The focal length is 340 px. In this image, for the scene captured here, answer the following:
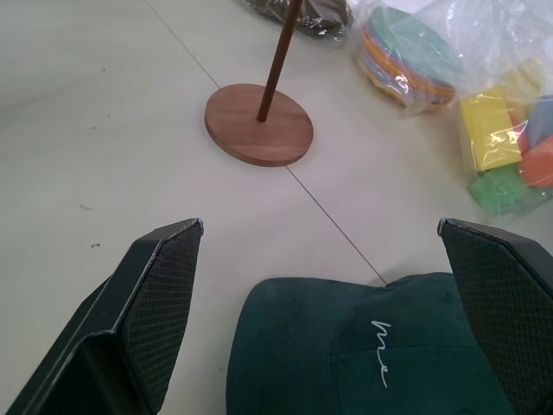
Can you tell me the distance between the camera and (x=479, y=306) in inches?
3.26

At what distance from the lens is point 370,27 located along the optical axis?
1.660 feet

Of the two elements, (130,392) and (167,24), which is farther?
(167,24)

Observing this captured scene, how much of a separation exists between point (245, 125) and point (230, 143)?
0.03 m

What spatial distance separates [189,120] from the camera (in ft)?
1.21

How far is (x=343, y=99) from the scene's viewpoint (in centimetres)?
48.1

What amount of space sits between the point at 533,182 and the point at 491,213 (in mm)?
57

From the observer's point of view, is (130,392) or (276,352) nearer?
(130,392)

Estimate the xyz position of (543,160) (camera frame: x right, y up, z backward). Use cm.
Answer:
(31.9, 5.3, -39.5)

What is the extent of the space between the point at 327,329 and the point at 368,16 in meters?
0.51

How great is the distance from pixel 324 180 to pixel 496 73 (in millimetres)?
314

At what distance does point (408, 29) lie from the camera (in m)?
0.49

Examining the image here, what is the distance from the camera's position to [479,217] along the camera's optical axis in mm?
416

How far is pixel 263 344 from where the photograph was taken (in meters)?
0.22

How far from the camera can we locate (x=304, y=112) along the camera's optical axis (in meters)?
0.41

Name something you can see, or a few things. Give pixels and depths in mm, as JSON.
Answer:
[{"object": "cap", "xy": [363, 347], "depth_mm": 208}]

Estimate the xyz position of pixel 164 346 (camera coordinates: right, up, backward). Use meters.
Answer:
(-0.023, -0.030, -0.073)

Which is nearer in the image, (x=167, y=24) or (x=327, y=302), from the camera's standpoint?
(x=327, y=302)
